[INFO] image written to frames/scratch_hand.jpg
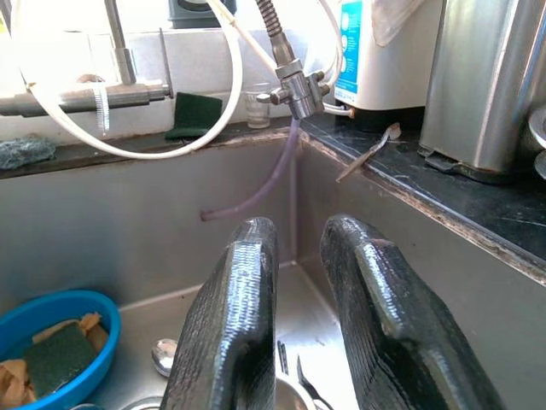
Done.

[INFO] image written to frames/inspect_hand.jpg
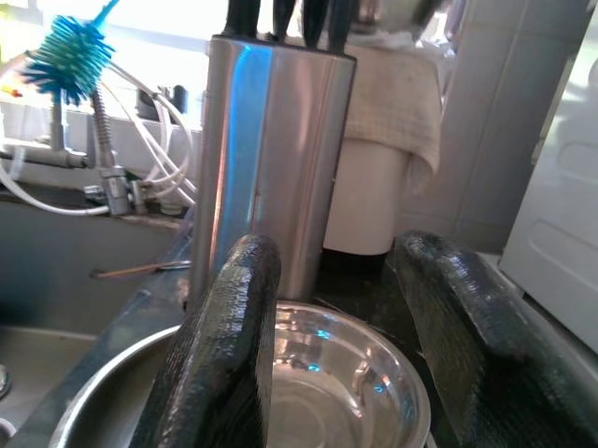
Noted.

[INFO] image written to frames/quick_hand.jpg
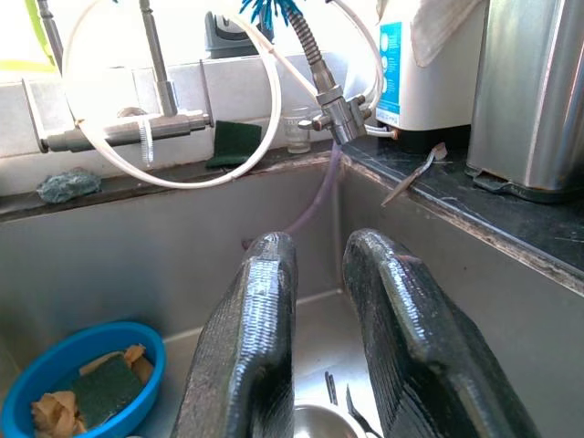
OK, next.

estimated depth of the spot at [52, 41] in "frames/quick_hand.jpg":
37.7 centimeters
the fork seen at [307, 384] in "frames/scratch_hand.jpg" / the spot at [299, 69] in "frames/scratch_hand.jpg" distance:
33.9 centimeters
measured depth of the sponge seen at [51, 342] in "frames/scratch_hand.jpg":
41.8 centimeters
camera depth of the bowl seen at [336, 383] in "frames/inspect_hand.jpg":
25.5 centimeters
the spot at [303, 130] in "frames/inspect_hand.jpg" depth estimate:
27.4 centimeters
